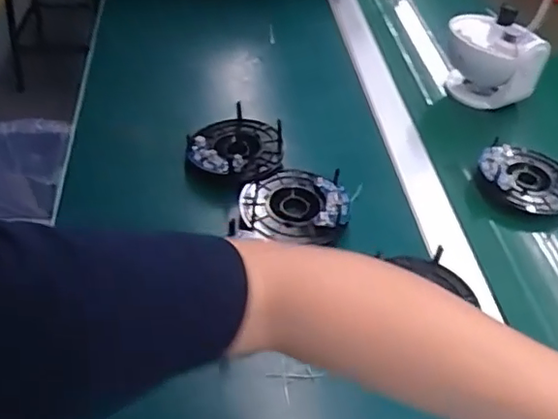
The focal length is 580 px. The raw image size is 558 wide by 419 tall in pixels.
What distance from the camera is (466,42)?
0.695 metres

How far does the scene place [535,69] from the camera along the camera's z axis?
67.0 cm

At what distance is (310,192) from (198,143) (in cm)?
12.6

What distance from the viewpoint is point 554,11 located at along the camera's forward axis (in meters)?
1.011

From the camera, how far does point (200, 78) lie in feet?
3.540

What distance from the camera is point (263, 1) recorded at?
0.930 meters

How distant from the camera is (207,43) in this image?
1089mm

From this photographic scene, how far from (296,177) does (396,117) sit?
0.655 meters

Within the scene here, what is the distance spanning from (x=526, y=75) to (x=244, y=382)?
1.602 feet

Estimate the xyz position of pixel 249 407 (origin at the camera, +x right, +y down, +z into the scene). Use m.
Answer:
(-0.022, 0.150, 0.436)

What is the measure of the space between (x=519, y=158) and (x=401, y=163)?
615 millimetres

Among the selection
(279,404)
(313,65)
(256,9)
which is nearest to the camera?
(279,404)

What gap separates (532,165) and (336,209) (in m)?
0.236

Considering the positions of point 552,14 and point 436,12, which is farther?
point 436,12

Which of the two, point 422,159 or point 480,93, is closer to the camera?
point 480,93

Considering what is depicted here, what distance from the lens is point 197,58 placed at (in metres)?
1.091

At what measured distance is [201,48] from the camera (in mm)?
1115

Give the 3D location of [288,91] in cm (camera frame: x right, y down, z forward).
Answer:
(1.4, -17.7, 87.1)

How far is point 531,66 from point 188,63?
2.138ft

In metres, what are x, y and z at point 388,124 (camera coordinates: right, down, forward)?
(0.226, -0.174, 1.189)

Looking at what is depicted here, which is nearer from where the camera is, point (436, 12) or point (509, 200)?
point (509, 200)

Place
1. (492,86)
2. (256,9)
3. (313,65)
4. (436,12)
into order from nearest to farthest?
(492,86), (313,65), (256,9), (436,12)

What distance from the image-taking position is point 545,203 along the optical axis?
0.579 metres
